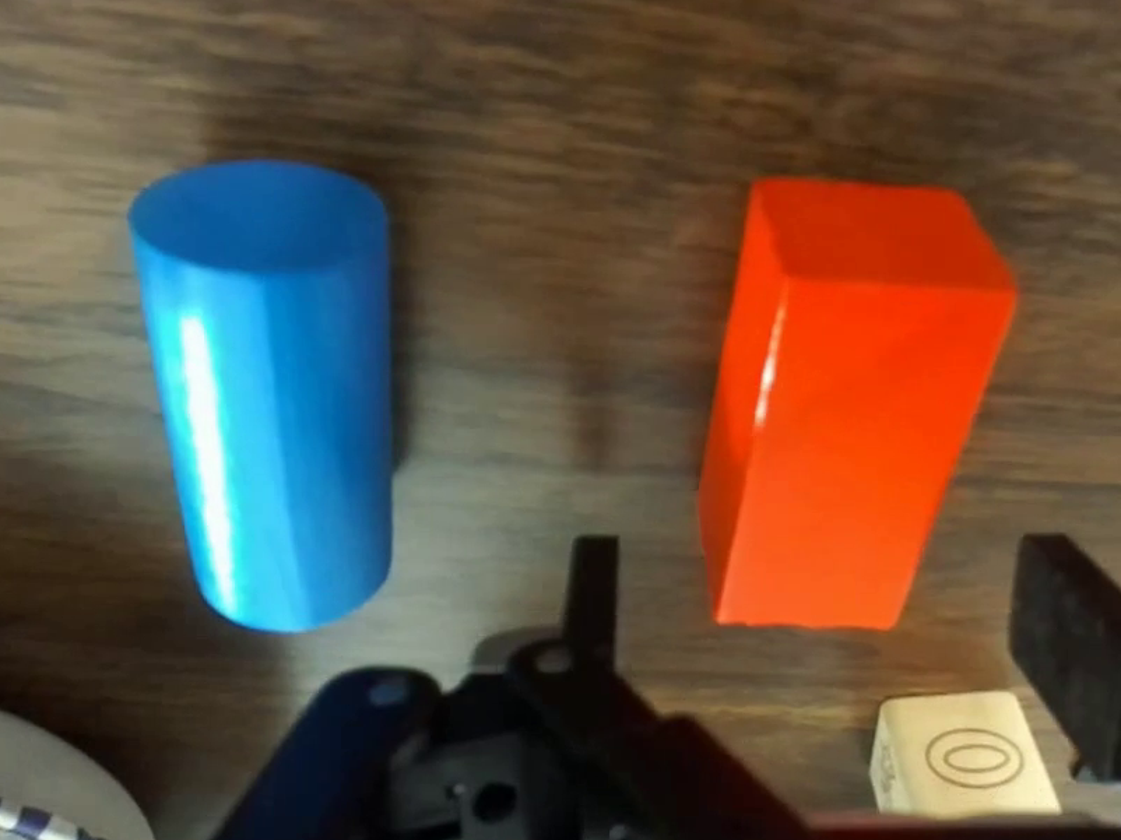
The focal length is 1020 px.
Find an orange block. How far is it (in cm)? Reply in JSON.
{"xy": [877, 295], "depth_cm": 11.6}
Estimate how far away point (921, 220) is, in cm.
13.0
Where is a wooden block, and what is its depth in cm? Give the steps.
Pixel: (958, 759)
Edge pixels: (871, 759), (1038, 751)
Apparent size = sqrt((1038 - 871)**2 + (759 - 751)**2) = 167 px
Physical size ~ 3.3 cm
Depth = focal length * physical size / apparent size = 1020 * 3.3 / 167 = 20.2 cm
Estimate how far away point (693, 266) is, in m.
0.149
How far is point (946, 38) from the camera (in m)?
0.130
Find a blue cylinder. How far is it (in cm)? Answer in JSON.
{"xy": [262, 232], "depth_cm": 12.0}
